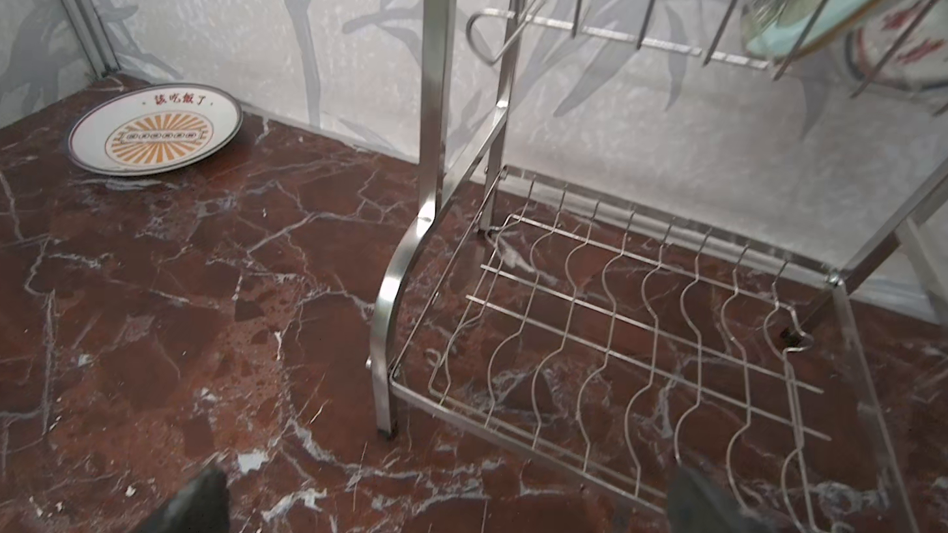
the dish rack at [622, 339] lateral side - Right.
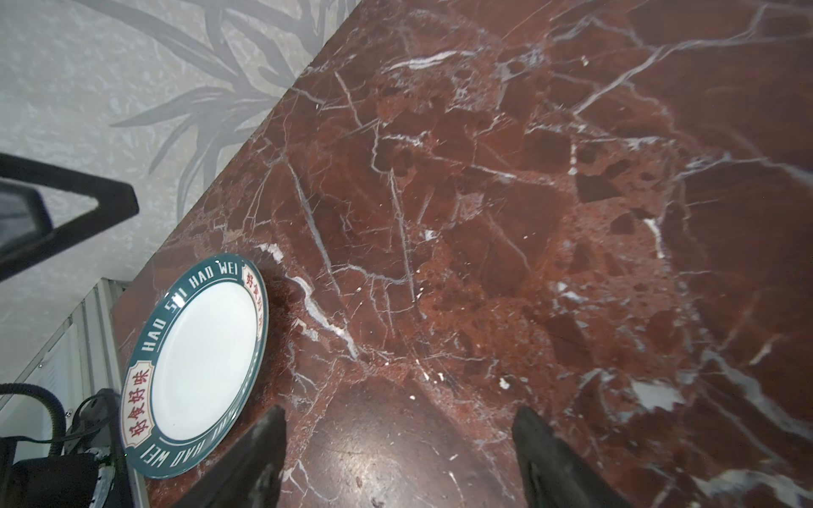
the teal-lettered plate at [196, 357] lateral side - Left.
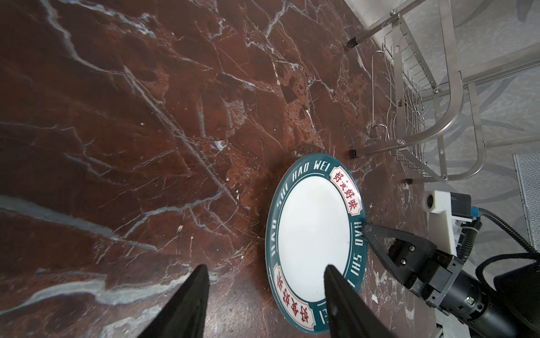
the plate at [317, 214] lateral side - Right.
